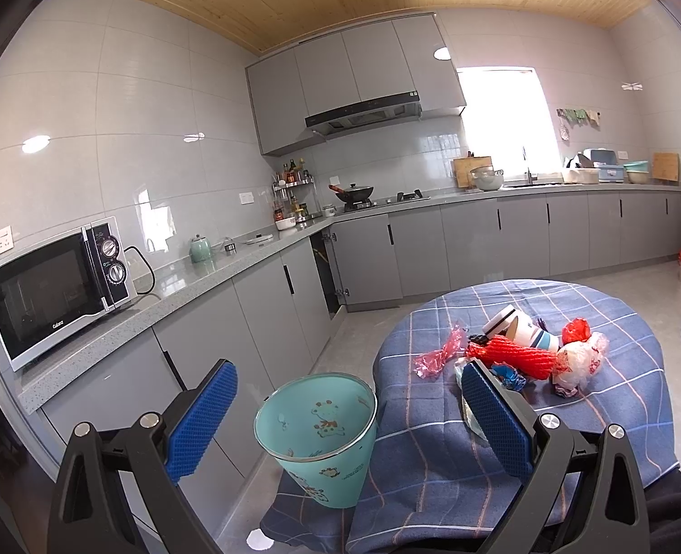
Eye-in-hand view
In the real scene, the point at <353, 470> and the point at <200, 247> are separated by one hundred forty centimetres, point to point.
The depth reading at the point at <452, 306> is sixty-six centimetres.
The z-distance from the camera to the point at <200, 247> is one hundred forty-one centimetres.
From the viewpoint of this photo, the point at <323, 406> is fifty-five centimetres away.
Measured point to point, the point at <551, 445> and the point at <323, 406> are fifty-six centimetres apart.
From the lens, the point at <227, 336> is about ninety centimetres away.
